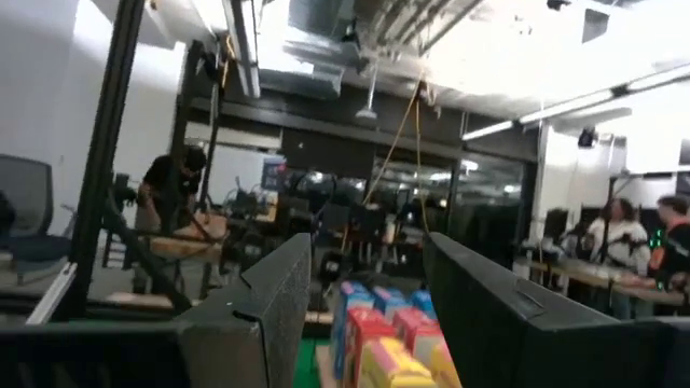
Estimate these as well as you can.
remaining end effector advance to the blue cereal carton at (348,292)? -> approx. 0.351 m
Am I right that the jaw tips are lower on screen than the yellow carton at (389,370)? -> no
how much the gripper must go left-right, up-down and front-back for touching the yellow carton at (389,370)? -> 0.029 m to the right, then 0.191 m down, then 0.130 m forward
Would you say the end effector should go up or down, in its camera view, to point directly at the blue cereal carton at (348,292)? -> down
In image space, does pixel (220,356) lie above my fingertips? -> no
